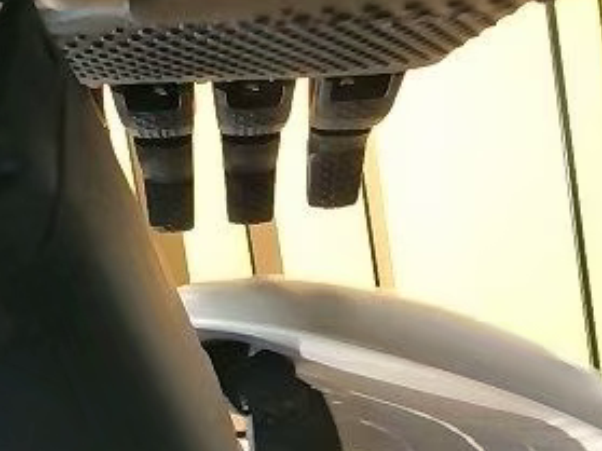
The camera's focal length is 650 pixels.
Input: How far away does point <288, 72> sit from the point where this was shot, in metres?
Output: 0.094 metres
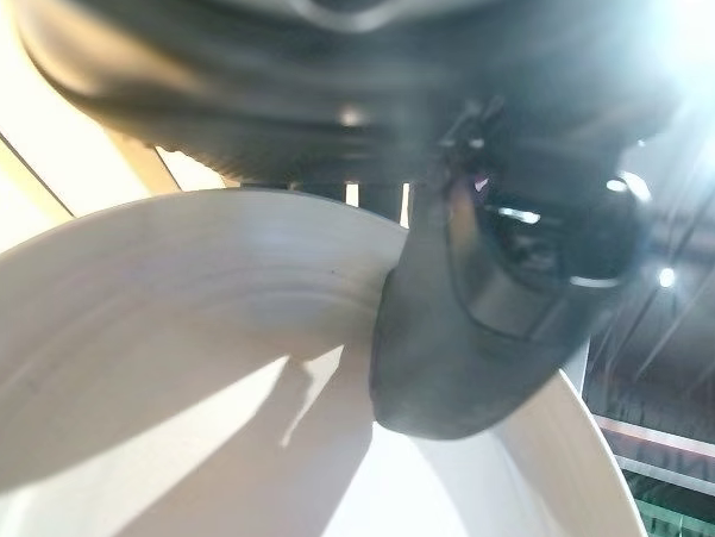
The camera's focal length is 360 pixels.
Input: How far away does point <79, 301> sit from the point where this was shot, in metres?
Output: 0.068 metres
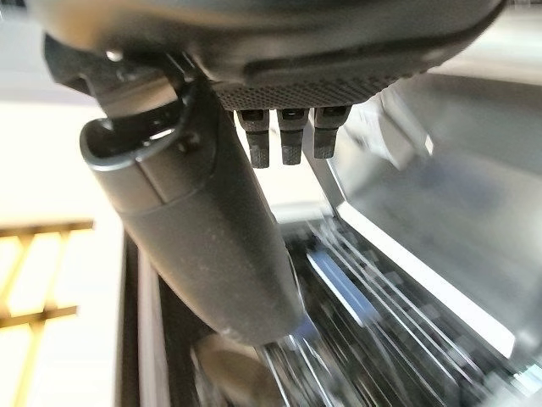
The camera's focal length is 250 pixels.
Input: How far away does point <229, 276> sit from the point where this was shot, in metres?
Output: 0.068 metres
